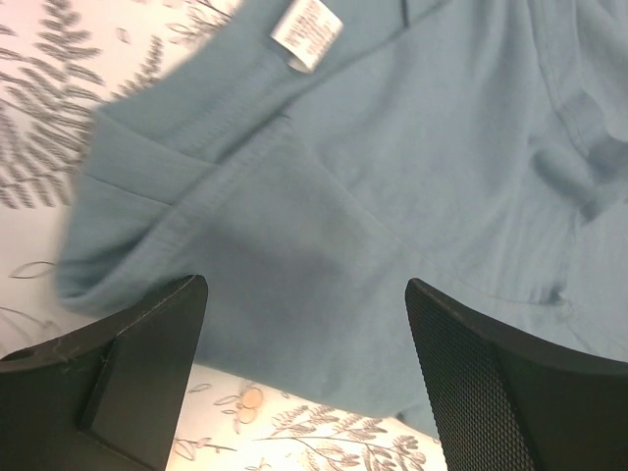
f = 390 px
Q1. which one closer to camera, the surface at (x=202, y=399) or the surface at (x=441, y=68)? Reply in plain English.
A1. The nearer to the camera, of the surface at (x=202, y=399) and the surface at (x=441, y=68), is the surface at (x=202, y=399).

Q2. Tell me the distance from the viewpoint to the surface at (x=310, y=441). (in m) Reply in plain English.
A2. The surface at (x=310, y=441) is at a depth of 0.186 m.

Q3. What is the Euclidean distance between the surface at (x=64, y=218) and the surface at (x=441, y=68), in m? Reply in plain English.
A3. The 3D distance between the surface at (x=64, y=218) and the surface at (x=441, y=68) comes to 0.191 m.

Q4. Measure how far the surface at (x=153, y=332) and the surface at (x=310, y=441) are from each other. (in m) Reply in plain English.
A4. The estimated distance from the surface at (x=310, y=441) to the surface at (x=153, y=332) is 0.120 m.

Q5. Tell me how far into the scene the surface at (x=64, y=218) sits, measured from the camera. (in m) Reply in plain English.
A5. The distance from the camera to the surface at (x=64, y=218) is 0.135 m.

